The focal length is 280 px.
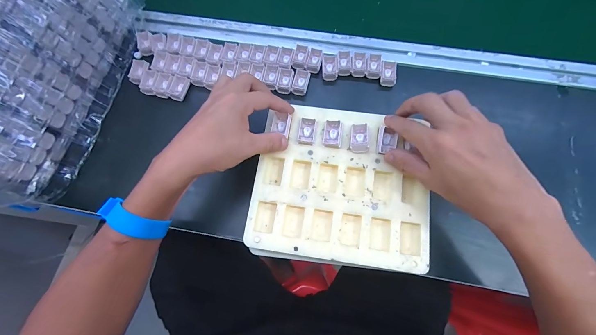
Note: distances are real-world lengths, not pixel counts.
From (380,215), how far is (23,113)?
0.419 metres

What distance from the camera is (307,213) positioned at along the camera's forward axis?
0.310 m

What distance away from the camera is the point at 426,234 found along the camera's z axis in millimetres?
299

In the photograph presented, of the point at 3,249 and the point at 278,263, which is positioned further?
the point at 3,249

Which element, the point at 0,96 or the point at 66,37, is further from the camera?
the point at 66,37

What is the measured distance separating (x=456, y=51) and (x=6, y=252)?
1.790 m

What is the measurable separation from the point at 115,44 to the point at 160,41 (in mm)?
63

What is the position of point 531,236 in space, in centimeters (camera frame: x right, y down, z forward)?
(19.1, 5.6, 22.6)

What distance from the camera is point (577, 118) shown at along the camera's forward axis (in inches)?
15.07

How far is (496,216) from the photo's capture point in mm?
240

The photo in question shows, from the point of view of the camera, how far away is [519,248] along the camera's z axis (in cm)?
23.2

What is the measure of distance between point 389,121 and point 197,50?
30.9 cm

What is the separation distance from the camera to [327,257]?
0.296 metres

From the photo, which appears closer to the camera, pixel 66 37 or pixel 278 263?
pixel 66 37

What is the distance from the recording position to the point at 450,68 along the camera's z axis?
0.411 metres

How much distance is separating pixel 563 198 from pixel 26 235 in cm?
182.5

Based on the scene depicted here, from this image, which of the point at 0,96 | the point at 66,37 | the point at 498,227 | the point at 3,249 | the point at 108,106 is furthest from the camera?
the point at 3,249

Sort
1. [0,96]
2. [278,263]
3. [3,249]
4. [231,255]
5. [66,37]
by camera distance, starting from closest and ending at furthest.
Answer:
[0,96]
[66,37]
[231,255]
[278,263]
[3,249]

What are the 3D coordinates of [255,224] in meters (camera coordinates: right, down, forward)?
(-0.048, 0.064, 0.311)

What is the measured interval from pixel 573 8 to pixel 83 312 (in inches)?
45.33

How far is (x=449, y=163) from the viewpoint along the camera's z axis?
25.1cm

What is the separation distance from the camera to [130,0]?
426 millimetres

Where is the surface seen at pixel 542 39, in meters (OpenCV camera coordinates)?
(0.697, -0.366, 0.787)
